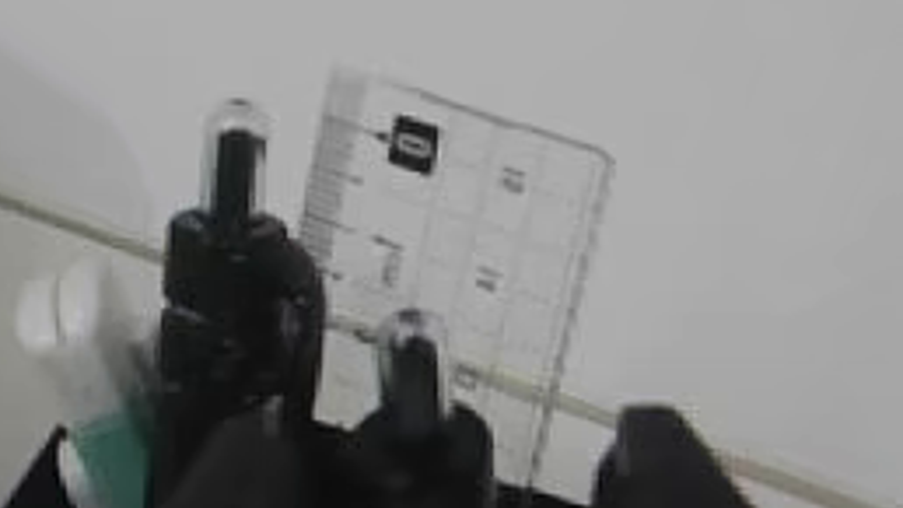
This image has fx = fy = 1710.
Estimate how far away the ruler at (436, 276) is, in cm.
16.5
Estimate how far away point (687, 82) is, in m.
0.371
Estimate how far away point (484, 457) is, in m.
0.141
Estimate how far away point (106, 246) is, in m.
0.336
